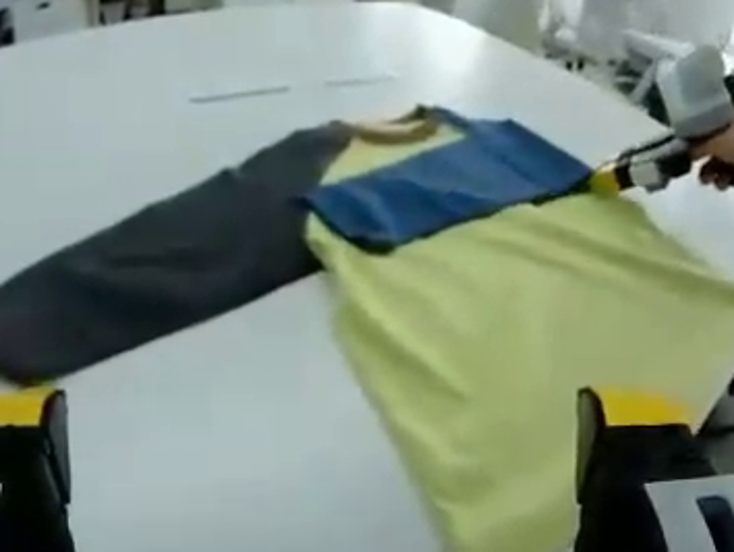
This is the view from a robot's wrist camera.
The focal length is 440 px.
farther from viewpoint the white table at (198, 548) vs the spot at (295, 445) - the spot at (295, 445)
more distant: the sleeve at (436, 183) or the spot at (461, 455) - the sleeve at (436, 183)
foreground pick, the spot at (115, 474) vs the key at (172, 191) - not in the image
